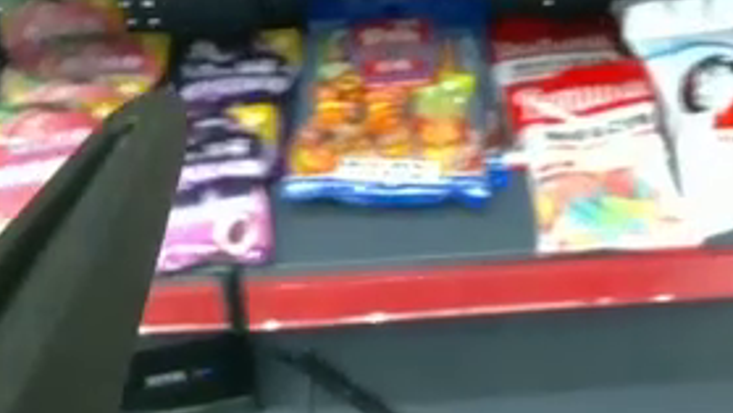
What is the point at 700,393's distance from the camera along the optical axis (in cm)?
97.5

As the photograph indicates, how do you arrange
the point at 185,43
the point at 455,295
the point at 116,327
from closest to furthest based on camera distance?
the point at 116,327, the point at 455,295, the point at 185,43

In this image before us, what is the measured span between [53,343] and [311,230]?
1.885 ft

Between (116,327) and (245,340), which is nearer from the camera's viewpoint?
(116,327)

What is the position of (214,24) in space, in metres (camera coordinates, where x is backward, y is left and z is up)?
(-0.824, 0.142, 0.172)

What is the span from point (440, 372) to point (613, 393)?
0.202 meters

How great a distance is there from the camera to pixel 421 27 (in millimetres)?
751

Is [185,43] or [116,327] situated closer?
[116,327]

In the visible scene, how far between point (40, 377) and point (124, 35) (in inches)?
30.63

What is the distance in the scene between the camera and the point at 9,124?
2.347 ft

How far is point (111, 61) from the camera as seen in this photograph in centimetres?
78.7

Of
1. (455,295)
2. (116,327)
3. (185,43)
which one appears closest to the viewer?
(116,327)

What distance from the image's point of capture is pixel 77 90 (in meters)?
0.743

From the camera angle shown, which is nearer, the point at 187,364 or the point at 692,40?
the point at 692,40

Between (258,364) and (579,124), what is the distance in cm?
51.8

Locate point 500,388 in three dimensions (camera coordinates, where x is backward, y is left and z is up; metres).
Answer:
(-0.997, -0.157, -0.209)

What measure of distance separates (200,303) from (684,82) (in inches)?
16.43

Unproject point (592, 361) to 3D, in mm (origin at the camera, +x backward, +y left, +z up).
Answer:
(-1006, -268, -183)

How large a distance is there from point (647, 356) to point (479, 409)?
21.2cm

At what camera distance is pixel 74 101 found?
731 millimetres

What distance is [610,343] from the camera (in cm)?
101.7

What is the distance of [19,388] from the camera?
82 millimetres

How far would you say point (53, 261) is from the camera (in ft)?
0.317
